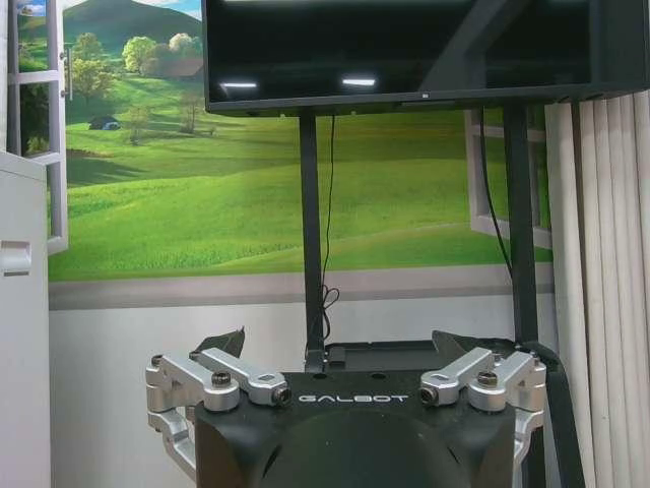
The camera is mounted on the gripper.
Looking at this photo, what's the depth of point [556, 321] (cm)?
105.7 cm
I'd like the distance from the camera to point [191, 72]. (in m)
1.163 m
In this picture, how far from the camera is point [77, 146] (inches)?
46.6 in
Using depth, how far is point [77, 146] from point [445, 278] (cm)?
114.4 cm
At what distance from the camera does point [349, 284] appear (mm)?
1115 mm
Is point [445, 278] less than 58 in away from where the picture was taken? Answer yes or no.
yes
